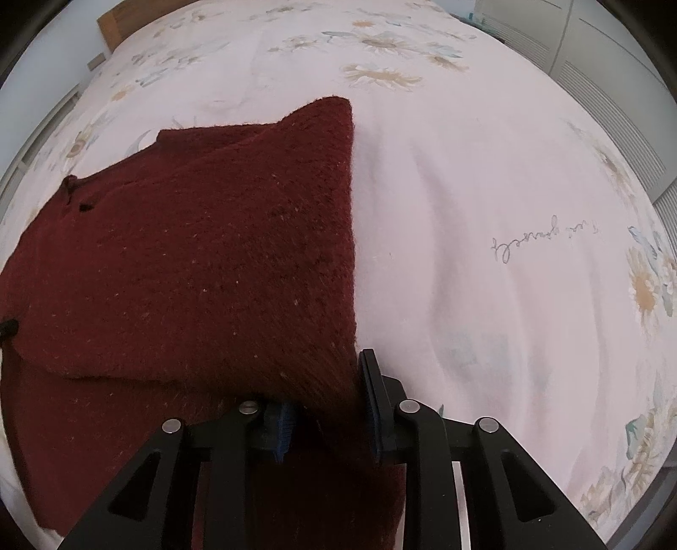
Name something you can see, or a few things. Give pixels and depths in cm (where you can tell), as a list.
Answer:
- sweater (190, 253): 12.5 cm
- wooden headboard (112, 21)
- pink-white floral bedspread (486, 190): 14.6 cm

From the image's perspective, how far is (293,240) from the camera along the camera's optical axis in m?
0.118

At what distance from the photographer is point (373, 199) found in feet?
0.475

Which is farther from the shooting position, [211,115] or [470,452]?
[211,115]

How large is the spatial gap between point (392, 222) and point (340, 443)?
113 millimetres

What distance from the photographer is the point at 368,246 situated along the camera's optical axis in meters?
0.135

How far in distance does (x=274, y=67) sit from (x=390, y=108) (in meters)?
0.177

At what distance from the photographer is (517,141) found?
16.7 cm

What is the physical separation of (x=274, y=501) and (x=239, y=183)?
0.550 ft

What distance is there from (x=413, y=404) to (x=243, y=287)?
8.7 cm

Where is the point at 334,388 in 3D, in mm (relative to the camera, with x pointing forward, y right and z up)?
(98, 0, -40)

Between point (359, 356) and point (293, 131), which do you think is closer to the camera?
point (359, 356)

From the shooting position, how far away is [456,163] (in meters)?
0.154

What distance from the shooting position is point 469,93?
19.5cm

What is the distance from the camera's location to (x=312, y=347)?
10.3 cm

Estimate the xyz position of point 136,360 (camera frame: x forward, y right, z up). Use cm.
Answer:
(10.8, -10.8, -3.9)

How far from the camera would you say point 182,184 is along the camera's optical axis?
146mm
